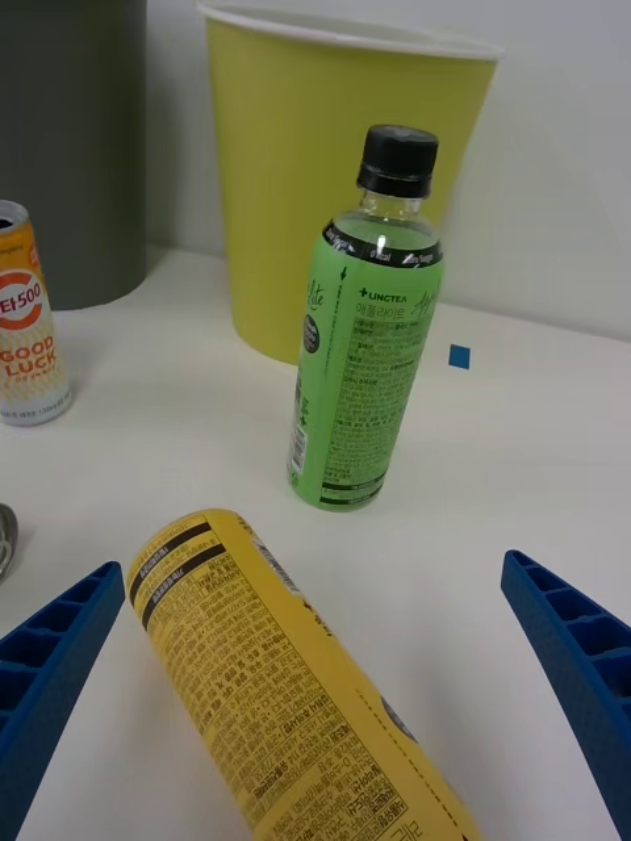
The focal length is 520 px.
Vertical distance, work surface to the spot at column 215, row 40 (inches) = 8
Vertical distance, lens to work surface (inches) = 10
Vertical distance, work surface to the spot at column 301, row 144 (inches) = 7
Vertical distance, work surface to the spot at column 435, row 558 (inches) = 0
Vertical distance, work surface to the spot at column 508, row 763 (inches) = 0
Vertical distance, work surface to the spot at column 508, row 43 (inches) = 9
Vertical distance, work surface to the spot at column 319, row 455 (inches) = 2
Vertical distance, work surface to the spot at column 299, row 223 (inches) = 5
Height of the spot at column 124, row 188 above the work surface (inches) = 4
